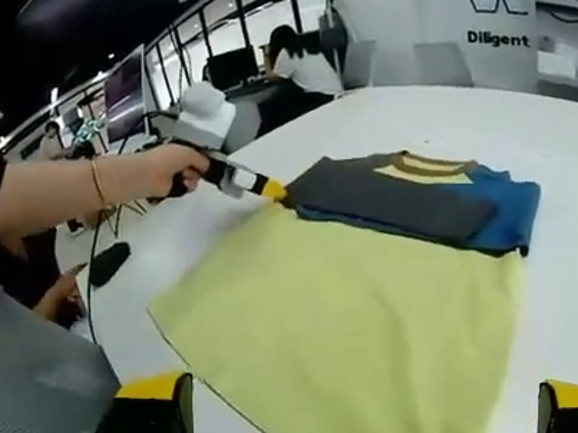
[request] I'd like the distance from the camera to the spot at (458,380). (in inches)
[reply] Roughly 6.3 inches.
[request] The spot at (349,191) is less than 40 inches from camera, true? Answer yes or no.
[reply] Yes.
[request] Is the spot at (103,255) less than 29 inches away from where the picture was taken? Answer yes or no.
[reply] Yes.
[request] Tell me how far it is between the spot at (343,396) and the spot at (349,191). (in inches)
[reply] Roughly 11.1 inches.
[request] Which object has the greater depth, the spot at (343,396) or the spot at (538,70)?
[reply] The spot at (538,70).
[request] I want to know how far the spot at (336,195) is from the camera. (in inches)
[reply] Roughly 16.1 inches.
